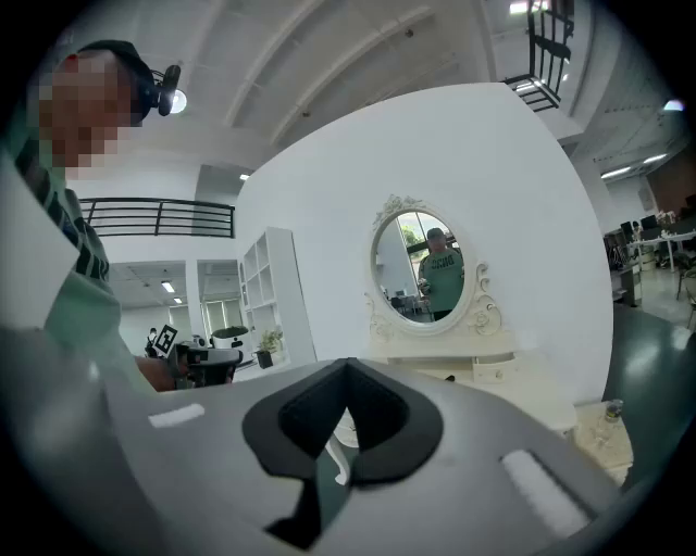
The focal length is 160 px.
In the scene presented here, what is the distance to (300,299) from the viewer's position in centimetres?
136.2

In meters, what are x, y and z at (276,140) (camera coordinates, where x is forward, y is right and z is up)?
(3.637, -2.025, 3.869)

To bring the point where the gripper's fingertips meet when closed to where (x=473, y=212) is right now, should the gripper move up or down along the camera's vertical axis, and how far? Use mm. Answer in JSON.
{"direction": "up", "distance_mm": 328}

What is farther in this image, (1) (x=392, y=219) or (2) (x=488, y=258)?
(1) (x=392, y=219)

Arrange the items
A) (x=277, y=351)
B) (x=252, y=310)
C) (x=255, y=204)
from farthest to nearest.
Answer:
(x=255, y=204), (x=252, y=310), (x=277, y=351)

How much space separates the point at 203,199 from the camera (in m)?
3.007

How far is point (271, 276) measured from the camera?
1240mm

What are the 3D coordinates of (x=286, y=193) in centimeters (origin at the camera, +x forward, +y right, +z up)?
(152.9, -63.7, 86.1)

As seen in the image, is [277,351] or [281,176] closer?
[277,351]

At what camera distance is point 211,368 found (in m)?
0.227

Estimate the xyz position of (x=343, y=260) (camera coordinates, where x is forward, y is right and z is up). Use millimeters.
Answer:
(1056, -35, 112)

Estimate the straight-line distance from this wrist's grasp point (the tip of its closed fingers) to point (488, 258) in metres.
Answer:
0.741

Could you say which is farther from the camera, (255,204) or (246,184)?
(246,184)

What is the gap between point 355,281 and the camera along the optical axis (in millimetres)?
999

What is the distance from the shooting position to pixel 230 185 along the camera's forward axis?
340.9 cm

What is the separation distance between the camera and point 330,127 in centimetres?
110.7

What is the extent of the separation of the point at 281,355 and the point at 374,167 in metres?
1.515

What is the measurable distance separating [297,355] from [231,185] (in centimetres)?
461.1

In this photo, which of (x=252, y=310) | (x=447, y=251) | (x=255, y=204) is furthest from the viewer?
(x=255, y=204)

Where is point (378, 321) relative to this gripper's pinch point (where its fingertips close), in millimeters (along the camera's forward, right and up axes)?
(763, 172, -190)

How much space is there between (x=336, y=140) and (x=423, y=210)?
37.25 inches

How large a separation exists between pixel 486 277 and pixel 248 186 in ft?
11.283

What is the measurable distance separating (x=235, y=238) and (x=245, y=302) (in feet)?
6.537

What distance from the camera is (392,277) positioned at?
853mm

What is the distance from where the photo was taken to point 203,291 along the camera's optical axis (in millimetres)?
3071

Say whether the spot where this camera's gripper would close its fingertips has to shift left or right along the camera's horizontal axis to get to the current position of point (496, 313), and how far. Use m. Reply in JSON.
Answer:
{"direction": "right", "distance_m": 0.596}

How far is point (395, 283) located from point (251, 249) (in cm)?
146.8
